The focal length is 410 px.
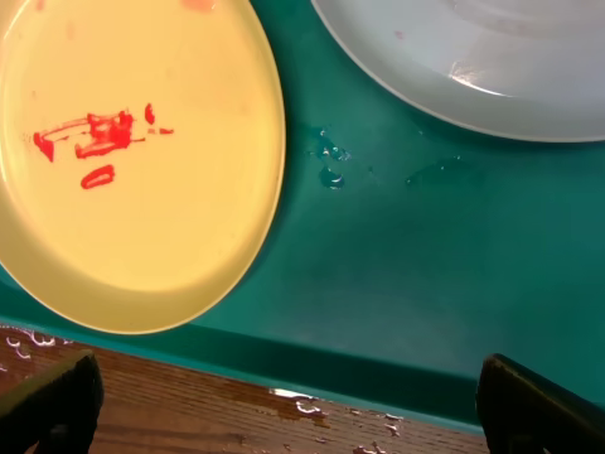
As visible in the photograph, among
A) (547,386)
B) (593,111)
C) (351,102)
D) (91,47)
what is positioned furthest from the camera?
(91,47)

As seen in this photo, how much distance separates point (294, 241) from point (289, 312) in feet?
0.113

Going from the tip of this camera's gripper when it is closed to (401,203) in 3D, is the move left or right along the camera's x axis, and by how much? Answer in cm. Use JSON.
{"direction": "right", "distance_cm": 4.5}

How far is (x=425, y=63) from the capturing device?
15.6 centimetres

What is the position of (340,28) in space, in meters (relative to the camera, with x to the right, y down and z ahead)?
(0.014, -0.074, 0.153)

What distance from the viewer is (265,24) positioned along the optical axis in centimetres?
17.3

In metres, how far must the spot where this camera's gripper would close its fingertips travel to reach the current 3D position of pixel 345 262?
0.092

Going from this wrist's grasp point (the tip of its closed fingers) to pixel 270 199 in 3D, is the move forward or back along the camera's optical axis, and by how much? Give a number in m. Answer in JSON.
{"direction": "forward", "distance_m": 0.083}

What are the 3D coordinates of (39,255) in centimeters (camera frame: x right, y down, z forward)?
(-14.6, 1.6, 22.1)

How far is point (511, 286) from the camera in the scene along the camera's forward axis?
0.544 feet

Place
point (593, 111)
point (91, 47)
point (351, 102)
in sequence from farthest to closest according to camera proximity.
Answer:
point (91, 47)
point (351, 102)
point (593, 111)

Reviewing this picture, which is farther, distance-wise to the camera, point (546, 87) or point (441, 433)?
point (441, 433)

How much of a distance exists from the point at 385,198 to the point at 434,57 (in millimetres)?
57

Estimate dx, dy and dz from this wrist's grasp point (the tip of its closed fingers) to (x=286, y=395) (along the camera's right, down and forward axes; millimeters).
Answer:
(-4, 50, 110)

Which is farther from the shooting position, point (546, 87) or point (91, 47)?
point (91, 47)

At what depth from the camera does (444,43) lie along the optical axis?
15.4 cm

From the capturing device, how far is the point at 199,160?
0.618ft

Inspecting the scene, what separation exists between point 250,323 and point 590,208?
150 mm

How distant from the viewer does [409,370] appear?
18.2 cm

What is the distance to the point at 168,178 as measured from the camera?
0.639 feet

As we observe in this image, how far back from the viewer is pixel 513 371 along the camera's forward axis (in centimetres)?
8.3

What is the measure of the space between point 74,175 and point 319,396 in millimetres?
166

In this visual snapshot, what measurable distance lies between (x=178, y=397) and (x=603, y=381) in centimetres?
20.0

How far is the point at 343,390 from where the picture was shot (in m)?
0.180

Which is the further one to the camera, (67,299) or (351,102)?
(67,299)

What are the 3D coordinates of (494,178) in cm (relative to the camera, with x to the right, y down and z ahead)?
(7.4, -1.9, 16.0)
